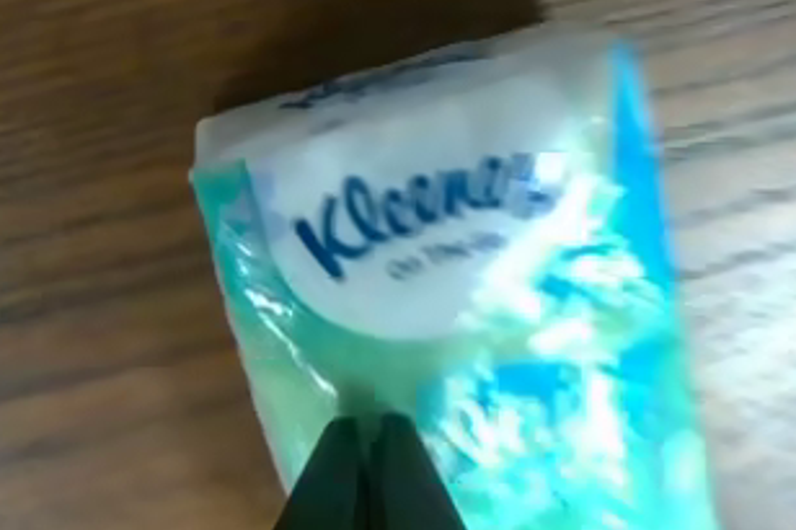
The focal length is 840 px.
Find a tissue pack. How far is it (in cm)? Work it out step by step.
Position in the image: (450, 319)
Opposite edges: (254, 396), (676, 284)
Span in pixels = sqrt((676 - 254)**2 + (396 - 284)**2) = 437 px
Real span ~ 5.1 cm
Distance = focal length * real span / span in pixels = 840 * 5.1 / 437 = 9.8 cm
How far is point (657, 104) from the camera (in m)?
0.122
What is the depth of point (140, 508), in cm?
12.5
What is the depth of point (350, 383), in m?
0.094
